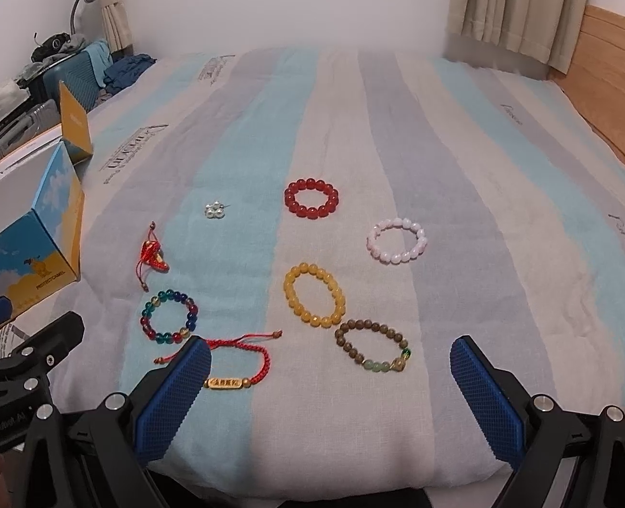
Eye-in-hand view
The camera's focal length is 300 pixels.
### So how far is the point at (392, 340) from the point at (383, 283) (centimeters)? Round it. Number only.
6

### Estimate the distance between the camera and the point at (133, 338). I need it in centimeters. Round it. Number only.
26

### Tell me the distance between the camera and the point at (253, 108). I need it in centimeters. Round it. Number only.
65

